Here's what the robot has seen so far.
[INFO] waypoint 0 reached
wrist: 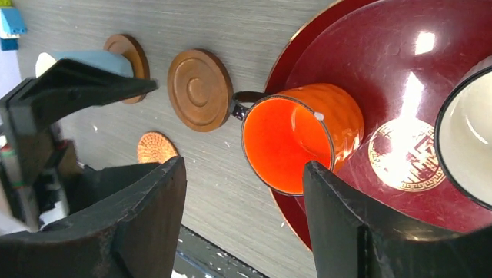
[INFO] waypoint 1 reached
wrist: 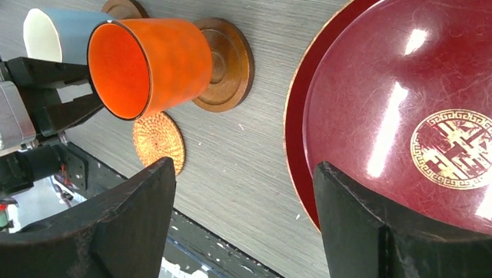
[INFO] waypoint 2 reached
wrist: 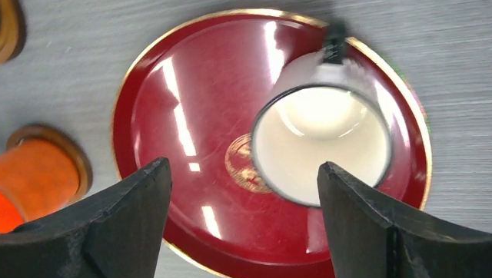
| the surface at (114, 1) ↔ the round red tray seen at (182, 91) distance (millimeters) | 100 |
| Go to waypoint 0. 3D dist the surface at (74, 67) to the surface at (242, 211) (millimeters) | 284 |
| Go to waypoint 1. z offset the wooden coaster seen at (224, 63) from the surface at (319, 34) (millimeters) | 91 |
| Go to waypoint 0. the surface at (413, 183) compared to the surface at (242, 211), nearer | surface at (413, 183) |
